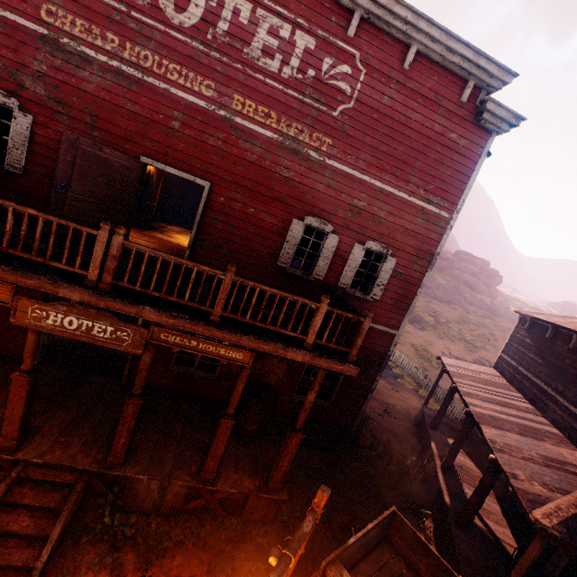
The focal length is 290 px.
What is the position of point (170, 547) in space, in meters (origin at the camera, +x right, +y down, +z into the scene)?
(-2.45, 5.39, 6.00)

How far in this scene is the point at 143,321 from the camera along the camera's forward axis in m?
8.27

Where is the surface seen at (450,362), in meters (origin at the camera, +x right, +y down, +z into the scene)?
(7.62, 3.50, 13.58)

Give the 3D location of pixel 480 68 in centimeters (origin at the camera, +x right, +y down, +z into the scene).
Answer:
(512, -589, 771)

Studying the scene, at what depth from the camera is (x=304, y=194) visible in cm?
805

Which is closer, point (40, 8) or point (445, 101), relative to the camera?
point (40, 8)

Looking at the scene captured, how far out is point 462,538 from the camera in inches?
301

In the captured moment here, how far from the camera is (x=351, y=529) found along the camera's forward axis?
748 cm

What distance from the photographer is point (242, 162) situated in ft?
25.0

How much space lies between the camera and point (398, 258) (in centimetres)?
898

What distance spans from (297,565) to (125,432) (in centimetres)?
489

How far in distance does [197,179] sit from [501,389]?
515 inches

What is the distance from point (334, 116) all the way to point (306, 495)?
10.6 m

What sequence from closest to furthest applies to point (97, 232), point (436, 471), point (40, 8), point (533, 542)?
point (97, 232) → point (533, 542) → point (40, 8) → point (436, 471)

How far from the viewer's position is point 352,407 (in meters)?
10.1

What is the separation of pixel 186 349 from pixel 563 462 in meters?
9.16

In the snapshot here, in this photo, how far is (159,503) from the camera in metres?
6.43

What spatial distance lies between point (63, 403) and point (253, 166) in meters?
7.71

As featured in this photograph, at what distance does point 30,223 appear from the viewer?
6992 millimetres

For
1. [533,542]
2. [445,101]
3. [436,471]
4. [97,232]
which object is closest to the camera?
[97,232]

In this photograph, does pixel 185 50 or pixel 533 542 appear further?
pixel 185 50

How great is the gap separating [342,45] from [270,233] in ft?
16.4
